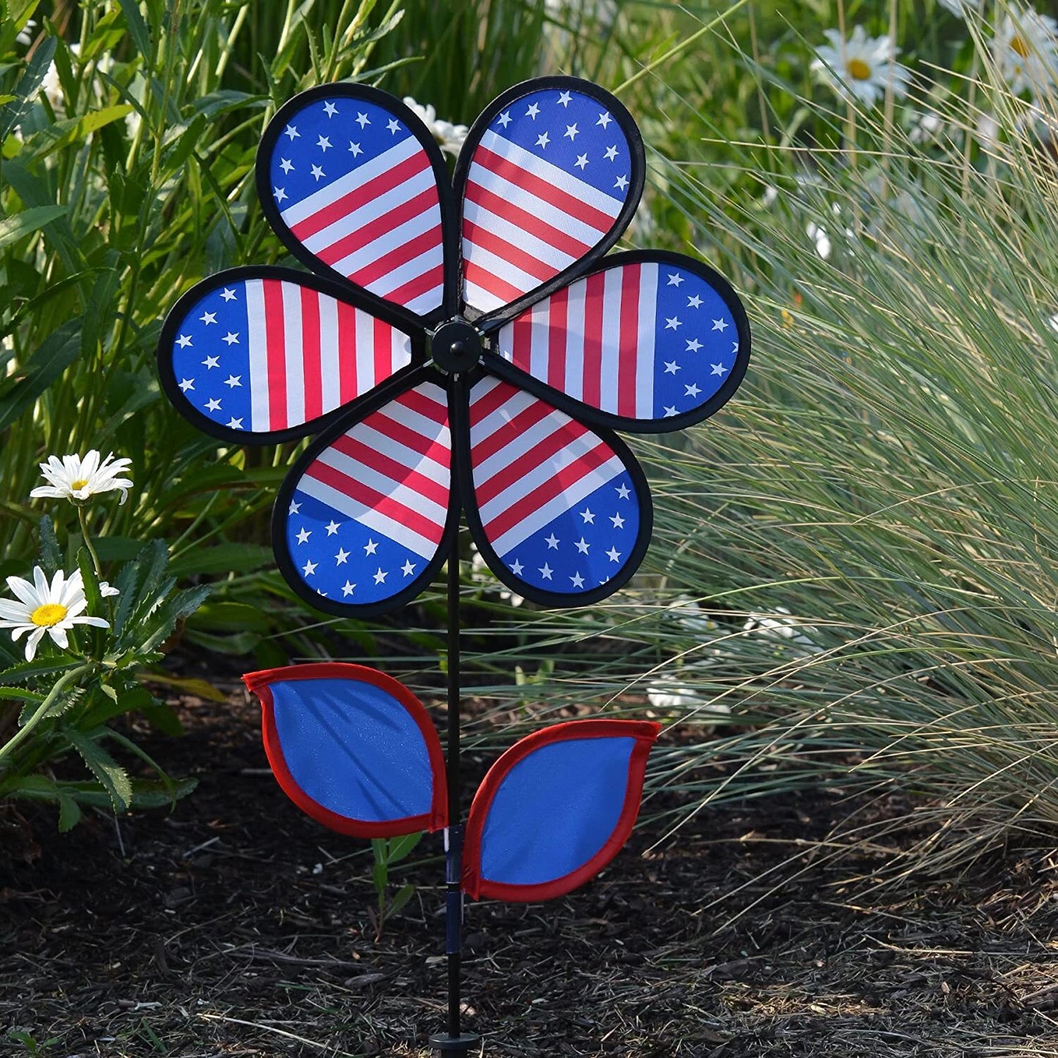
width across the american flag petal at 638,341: 9.1 centimeters
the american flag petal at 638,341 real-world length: 13.2 centimeters
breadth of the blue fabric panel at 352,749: 6.9 centimeters
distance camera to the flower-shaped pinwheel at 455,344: 104.8 centimeters
